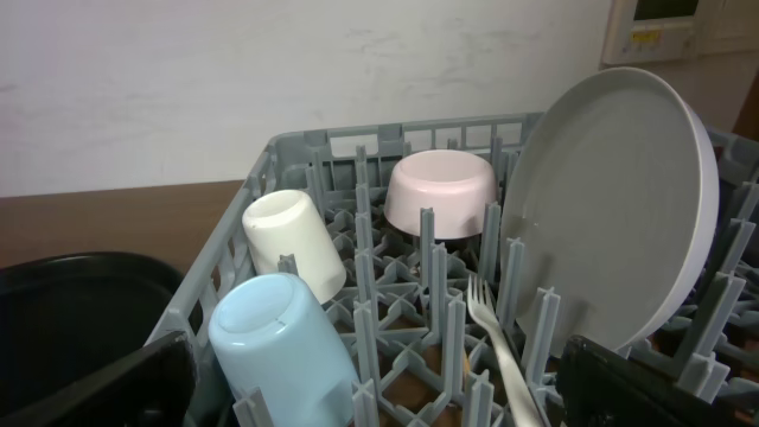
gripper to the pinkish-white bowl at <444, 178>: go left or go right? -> right
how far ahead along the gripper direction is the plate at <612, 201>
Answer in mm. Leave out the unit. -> 150
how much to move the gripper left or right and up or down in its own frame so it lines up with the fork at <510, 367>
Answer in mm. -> right by 85, down by 121
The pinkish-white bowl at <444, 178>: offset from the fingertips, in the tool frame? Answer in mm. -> right by 60, down by 48, forward by 263
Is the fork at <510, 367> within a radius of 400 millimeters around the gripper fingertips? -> Yes.
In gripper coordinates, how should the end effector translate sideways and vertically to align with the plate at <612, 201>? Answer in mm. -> right by 147, down by 22
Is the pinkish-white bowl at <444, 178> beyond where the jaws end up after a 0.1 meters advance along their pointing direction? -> Yes.
